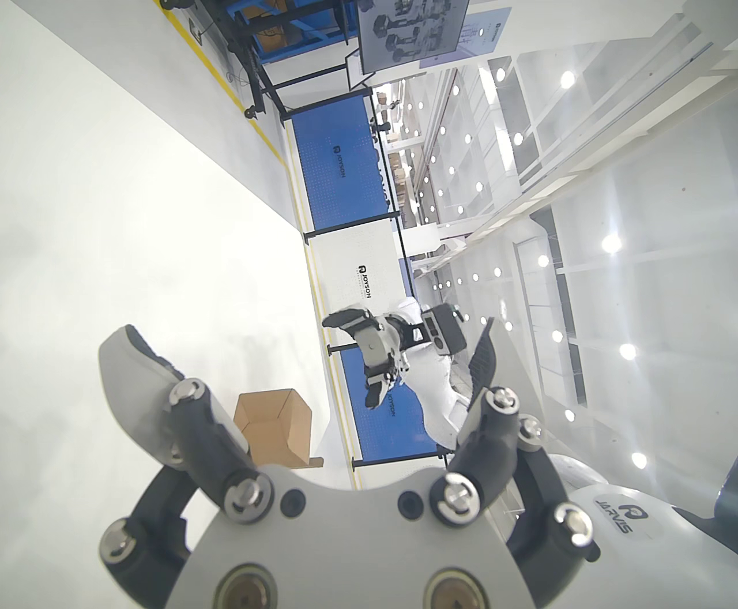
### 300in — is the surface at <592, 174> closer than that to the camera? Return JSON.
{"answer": true}

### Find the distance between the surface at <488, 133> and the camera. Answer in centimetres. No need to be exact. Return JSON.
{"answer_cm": 465}

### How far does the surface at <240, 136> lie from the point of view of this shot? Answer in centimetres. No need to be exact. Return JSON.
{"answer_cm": 204}

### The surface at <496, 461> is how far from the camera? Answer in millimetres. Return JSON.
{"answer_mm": 67}

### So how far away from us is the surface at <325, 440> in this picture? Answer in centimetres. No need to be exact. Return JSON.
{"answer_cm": 271}

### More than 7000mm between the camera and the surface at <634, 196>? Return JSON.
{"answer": false}

